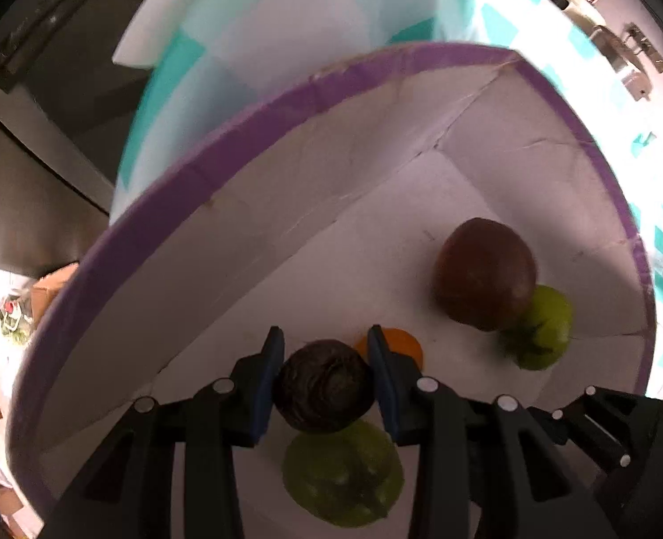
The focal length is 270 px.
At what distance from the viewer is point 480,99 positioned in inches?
5.49

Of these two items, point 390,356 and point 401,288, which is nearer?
point 390,356

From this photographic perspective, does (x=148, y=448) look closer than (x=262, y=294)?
Yes

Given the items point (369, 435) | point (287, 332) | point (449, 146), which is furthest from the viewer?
point (449, 146)

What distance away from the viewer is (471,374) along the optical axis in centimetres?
16.4

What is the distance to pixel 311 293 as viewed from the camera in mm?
153

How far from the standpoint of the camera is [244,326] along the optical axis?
0.143 meters

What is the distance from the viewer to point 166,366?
0.424 ft

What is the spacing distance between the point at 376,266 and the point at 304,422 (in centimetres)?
10.3

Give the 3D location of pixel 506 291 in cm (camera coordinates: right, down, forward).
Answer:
(9.1, 1.1, 12.2)

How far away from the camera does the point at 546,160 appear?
0.434 ft

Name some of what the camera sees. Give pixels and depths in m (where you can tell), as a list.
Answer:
- orange (401, 346)
- green tomato (344, 473): 0.091 m
- large dark red-brown fruit (483, 275): 0.121 m
- small dark round fruit (324, 386): 0.086 m

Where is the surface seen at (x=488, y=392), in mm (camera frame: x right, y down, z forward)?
(117, 91, 164)

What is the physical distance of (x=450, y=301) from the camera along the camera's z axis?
146 millimetres

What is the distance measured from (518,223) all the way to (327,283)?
16.6cm

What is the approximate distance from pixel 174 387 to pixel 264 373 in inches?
3.47

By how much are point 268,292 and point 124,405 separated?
120 mm

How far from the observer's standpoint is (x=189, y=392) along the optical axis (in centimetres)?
12.9
